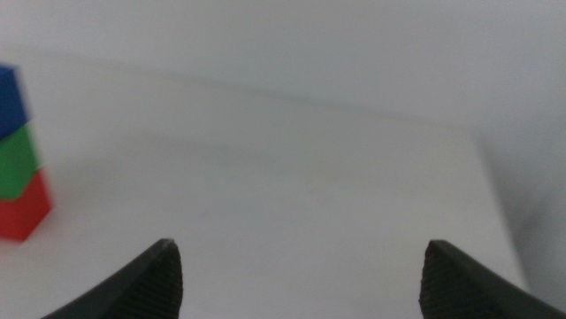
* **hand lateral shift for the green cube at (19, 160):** 0.239 meters to the left
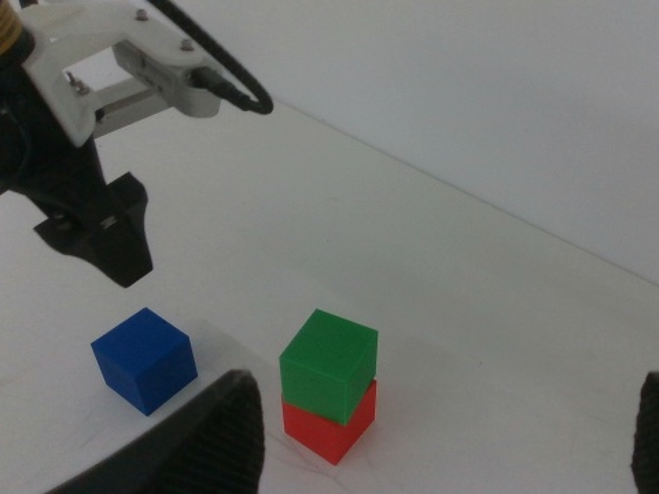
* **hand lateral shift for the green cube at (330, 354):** 0.069 meters to the left
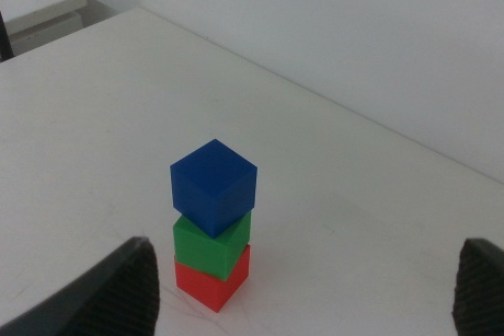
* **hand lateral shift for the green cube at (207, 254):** 0.073 meters to the left
